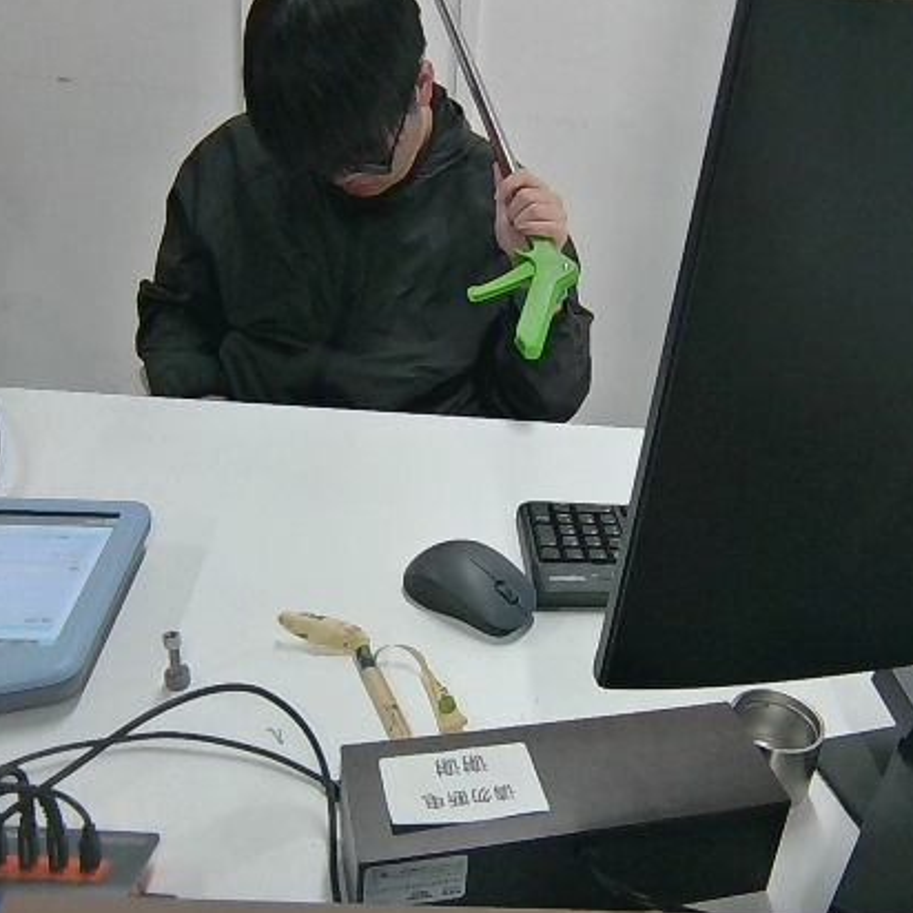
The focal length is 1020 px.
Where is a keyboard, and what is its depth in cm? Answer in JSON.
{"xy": [568, 537], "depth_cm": 84.2}
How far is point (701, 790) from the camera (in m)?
0.54
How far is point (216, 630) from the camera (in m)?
0.72
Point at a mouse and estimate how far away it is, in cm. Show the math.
Pixel: (464, 581)
Edge pixels: (415, 558), (533, 609)
Span in pixels = sqrt((533 - 415)**2 + (609 - 558)**2) = 129 px
Real span ~ 9.8 cm
Distance = focal length * real span / span in pixels = 1020 * 9.8 / 129 = 77.5 cm
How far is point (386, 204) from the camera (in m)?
1.27
